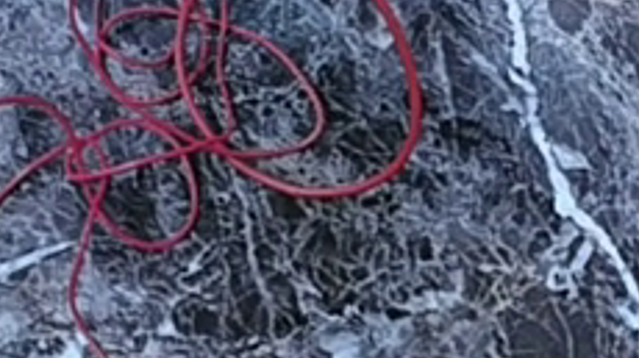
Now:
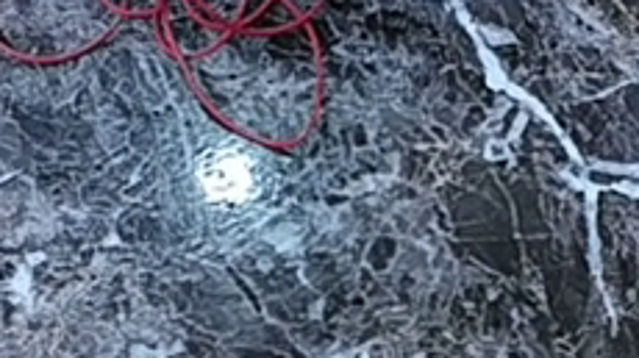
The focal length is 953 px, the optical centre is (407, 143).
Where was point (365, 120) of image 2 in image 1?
[432, 234]
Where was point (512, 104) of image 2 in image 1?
[578, 232]
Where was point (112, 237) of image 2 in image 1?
[167, 325]
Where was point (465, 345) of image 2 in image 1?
out of view
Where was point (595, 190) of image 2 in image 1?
out of view
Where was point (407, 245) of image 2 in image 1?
out of view
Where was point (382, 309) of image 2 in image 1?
out of view
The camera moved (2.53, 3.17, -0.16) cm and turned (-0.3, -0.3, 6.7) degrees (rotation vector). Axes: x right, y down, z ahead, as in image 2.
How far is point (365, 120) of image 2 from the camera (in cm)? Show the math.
In image 1: (432, 234)
Lens distortion: small
Without the rotation = (432, 234) rotated by (0.3, 0.3, -6.7) degrees = (447, 225)
Parallax in y = 225 - 120 = 105 px
Pixels from centre = 225 - 143 = 82 px
Depth = (focal length * move down - pixels from centre * move ahead) / parallax = (953 * 3.17 - 82 * (-0.16)) / 105 = (3021.01 - (-13.12)) / 105 = 3034.13 / 105 = 28.9 cm
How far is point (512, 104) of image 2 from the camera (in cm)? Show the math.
In image 1: (578, 232)
Lens distortion: small
Without the rotation = (578, 232) rotated by (0.3, 0.3, -6.7) degrees = (592, 206)
Parallax in y = 206 - 104 = 102 px
Pixels from centre = 206 - 143 = 63 px
Depth = (focal length * move down - pixels from centre * move ahead) / parallax = (953 * 3.17 - 63 * (-0.16)) / 102 = (3021.01 - (-10.08)) / 102 = 3031.09 / 102 = 29.7 cm
